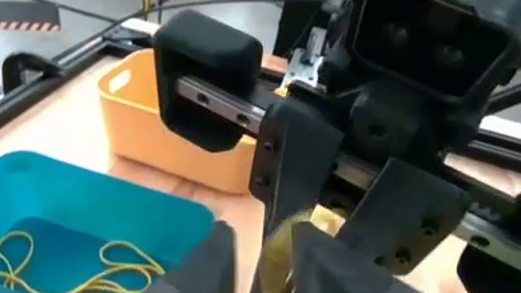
Input: gripper pushed 0.1 meters where it points... still short of the yellow basket located at column 143, row 141?
Output: yep
Input: What forward distance along the tool axis separates the fingertips from the blue basket located at column 36, row 194 in metres? Round it.
Output: 0.25
Input: Please say if the blue basket located at column 36, row 194 is on the left or right of the tool.
Output: left
